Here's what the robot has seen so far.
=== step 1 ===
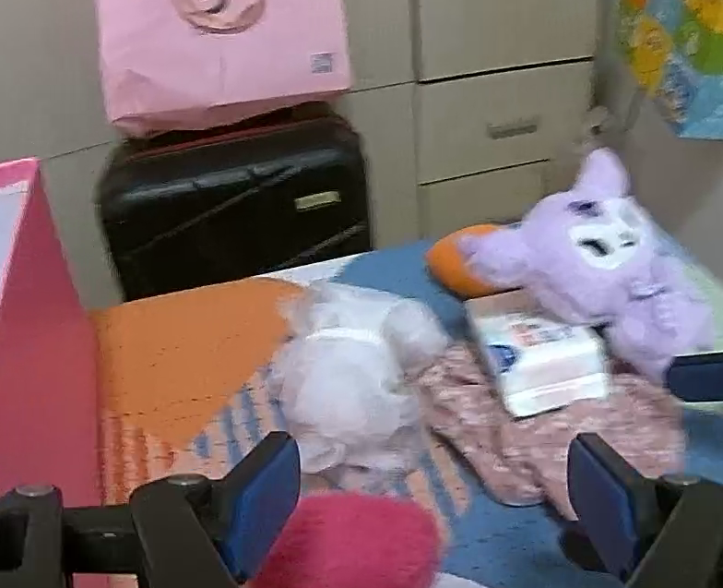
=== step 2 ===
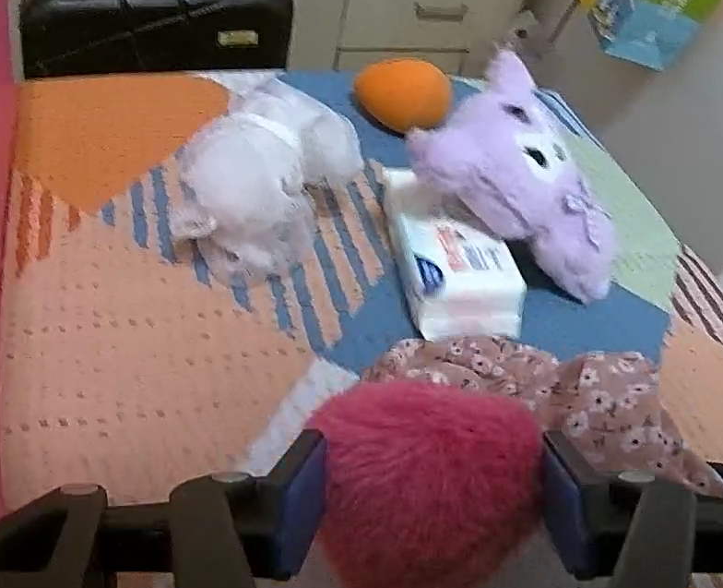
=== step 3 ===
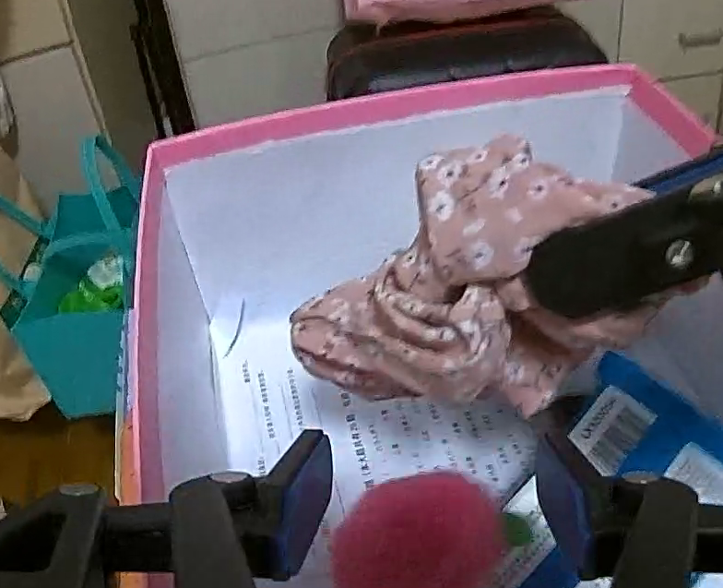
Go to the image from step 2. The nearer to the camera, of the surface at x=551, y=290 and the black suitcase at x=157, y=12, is the surface at x=551, y=290.
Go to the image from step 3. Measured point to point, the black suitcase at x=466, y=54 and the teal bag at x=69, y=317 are 0.575 meters apart.
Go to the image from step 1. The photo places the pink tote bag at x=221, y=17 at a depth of 0.806 meters.
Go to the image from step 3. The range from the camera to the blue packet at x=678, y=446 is 0.224 meters.
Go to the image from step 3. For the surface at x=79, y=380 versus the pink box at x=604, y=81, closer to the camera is the pink box at x=604, y=81.
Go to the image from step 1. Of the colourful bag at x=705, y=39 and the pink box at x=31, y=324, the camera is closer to the pink box.
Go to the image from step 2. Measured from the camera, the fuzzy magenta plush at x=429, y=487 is 0.142 meters away.
